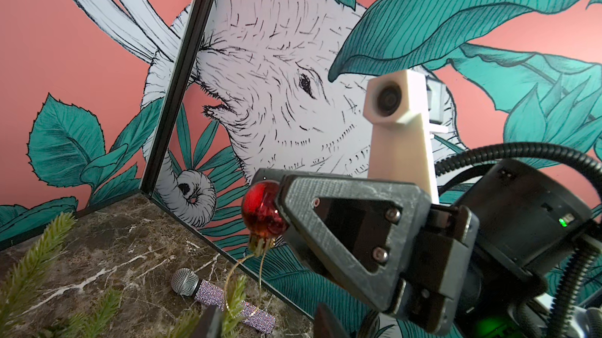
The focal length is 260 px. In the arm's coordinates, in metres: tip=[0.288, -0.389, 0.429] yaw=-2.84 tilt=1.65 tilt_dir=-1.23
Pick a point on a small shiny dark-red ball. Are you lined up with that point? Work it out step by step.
Small shiny dark-red ball: at (263, 211)
Where the gripper would land if lowered straight down: below the picture
Error right in the picture ≈ -0.011 m
Error up in the picture ≈ 0.032 m
Picture right, in the arm's axes = (cos(yaw), sin(yaw)) = (cos(-2.84), sin(-2.84)) = (-0.955, -0.297)
Picture up, in the arm's axes = (-sin(yaw), cos(yaw)) = (0.297, -0.955)
Move = error right * picture right + error up * picture up = -0.011 * (-0.955, -0.297) + 0.032 * (0.297, -0.955) = (0.020, -0.027) m
Goal = tip + move = (0.288, -0.389) + (0.020, -0.027) = (0.308, -0.416) m
Length of the move = sqrt(0.020^2 + (-0.027)^2) = 0.034 m
Lined up (within 0.02 m)? 0.034 >= 0.02, so no
